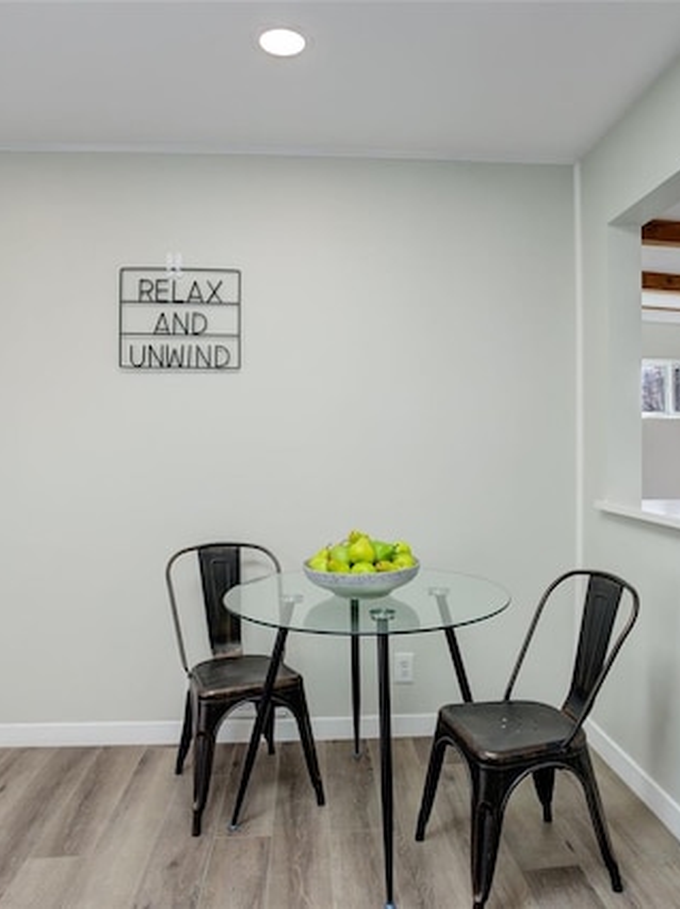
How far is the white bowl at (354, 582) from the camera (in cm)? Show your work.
Edges: (304, 573), (419, 571)
Physical span ≈ 36.0 cm
Span in pixels = √((419 - 304)² + (573 - 571)²) = 115 px
Focal length ≈ 640 px
Distance = focal length · physical span / span in pixels = 640 · 36.0 / 115 = 200.3 cm
